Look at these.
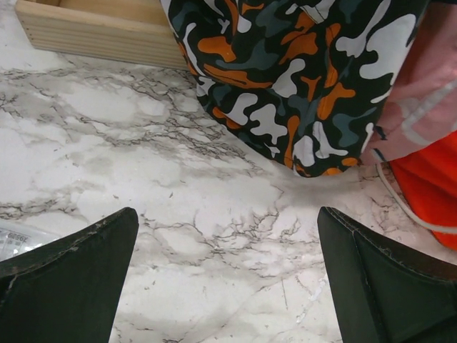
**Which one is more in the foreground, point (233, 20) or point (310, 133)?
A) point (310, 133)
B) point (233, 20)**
B

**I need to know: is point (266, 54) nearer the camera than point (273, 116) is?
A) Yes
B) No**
A

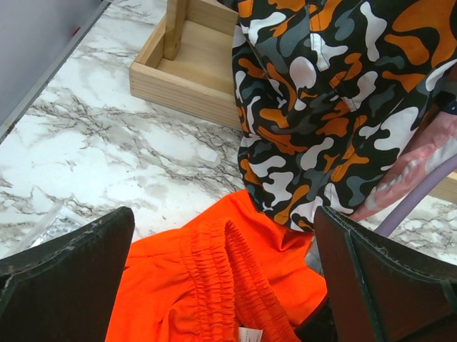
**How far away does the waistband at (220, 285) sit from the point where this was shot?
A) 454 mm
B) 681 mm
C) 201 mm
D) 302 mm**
D

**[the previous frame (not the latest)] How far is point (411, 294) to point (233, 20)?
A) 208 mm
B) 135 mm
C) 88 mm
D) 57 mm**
A

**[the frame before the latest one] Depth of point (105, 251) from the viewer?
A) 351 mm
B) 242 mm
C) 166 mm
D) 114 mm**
D

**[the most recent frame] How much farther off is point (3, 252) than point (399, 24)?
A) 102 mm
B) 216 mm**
A

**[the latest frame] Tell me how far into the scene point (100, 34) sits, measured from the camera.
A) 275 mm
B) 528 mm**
B

